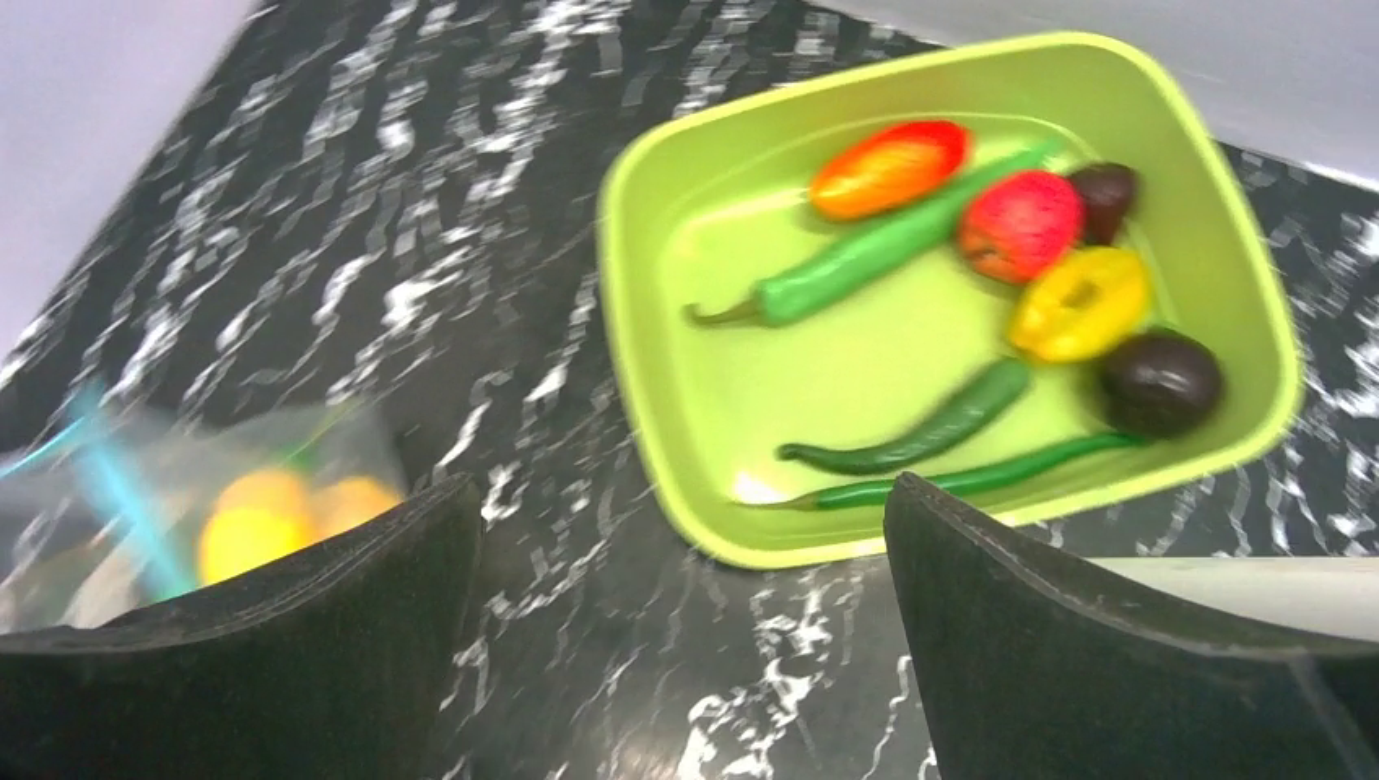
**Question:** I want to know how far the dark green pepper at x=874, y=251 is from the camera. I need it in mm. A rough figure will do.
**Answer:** 456

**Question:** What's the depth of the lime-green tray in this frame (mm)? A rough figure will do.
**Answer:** 464

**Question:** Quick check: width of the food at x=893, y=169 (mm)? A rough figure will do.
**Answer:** 47

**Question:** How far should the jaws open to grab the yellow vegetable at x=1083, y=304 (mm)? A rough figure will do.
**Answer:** 57

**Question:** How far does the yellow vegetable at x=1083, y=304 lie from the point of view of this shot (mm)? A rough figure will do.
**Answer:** 415

